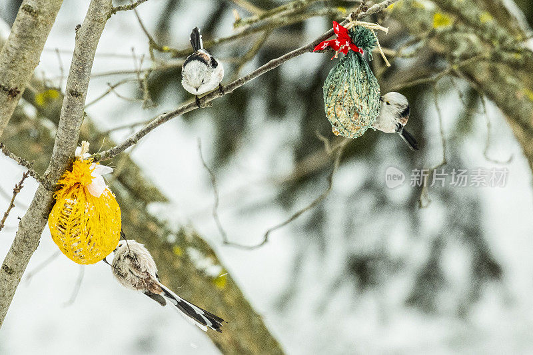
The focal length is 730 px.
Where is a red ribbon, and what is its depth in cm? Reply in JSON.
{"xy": [339, 42], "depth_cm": 75.0}
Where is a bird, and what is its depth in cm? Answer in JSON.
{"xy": [149, 284], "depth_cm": 81.9}
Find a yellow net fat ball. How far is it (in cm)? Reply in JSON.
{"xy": [85, 214], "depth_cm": 77.2}
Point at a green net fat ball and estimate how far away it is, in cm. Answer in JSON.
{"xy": [352, 84], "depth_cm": 78.4}
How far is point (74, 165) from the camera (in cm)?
77.4
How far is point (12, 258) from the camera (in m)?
0.804
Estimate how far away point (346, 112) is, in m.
0.793
